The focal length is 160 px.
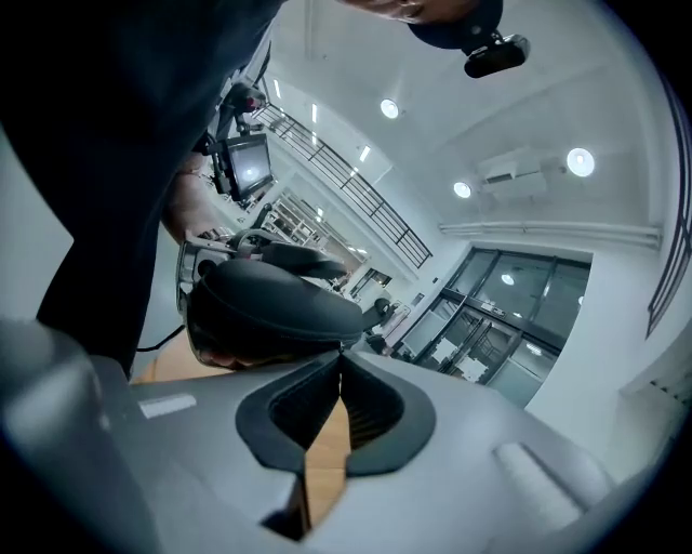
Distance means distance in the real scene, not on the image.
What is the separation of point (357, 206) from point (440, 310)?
368.4 centimetres

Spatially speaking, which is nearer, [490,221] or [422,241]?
[490,221]

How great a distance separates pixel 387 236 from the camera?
4.690 meters

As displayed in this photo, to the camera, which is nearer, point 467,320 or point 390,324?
point 467,320

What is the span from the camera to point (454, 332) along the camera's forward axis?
10.413ft

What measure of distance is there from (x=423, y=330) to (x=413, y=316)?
0.470 m

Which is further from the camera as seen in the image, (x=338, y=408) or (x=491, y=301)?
(x=491, y=301)

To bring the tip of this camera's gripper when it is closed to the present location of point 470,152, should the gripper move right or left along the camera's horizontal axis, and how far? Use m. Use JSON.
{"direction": "right", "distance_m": 3.118}

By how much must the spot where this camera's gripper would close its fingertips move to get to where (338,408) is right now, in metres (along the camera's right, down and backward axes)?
(-0.007, 0.466, -0.409)

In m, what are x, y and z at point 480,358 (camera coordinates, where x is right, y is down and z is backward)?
(2.609, 1.641, -2.333)

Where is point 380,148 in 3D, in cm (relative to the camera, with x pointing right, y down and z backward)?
(123.6, -407.1, -459.0)

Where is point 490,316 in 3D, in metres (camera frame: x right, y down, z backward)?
(3.077, 0.929, -2.663)

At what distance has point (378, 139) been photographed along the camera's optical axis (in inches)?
169.83

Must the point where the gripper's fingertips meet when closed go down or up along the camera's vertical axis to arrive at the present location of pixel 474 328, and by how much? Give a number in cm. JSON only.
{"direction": "down", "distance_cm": 115.4}

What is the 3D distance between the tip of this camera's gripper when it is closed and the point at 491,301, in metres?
4.392

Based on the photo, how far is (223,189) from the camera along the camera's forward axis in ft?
0.612

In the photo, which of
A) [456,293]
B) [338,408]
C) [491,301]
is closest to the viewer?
[338,408]

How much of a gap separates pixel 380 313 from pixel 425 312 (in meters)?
3.248

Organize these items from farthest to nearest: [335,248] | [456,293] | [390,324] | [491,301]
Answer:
[335,248], [390,324], [456,293], [491,301]

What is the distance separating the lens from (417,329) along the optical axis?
4.123 meters

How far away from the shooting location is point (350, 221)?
15.284 ft

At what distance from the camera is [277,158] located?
4.098m

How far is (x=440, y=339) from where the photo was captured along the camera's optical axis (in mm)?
3365

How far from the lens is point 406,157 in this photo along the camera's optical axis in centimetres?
430.4

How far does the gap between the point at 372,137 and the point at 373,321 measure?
5670 millimetres

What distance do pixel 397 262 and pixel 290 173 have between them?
13.518 feet

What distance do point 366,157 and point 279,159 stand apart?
2.963 meters
